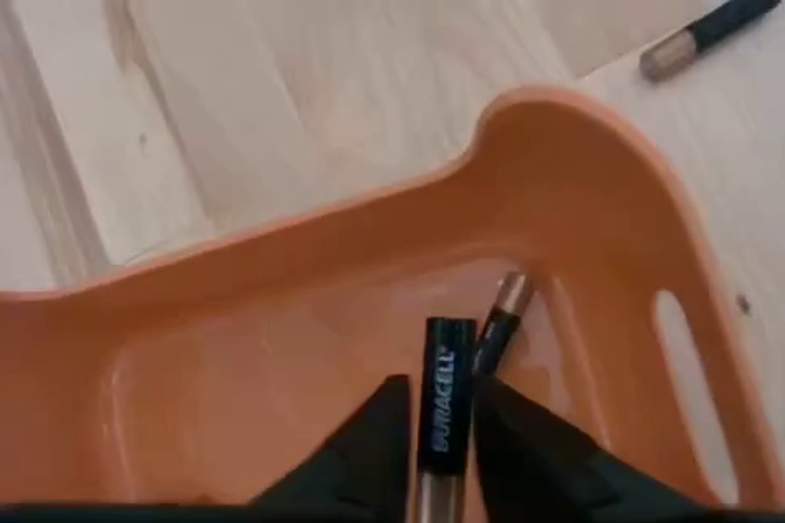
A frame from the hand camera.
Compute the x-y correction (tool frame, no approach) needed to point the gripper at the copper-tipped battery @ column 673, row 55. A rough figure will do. Aligning the claw with the copper-tipped battery @ column 673, row 55 in the gripper frame takes 3 inches right and 3 inches up.
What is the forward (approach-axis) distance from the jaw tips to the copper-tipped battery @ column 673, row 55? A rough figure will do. Ignoring sideways offset, the copper-tipped battery @ column 673, row 55 is ahead of the fingertips along the approach axis by 4 inches.
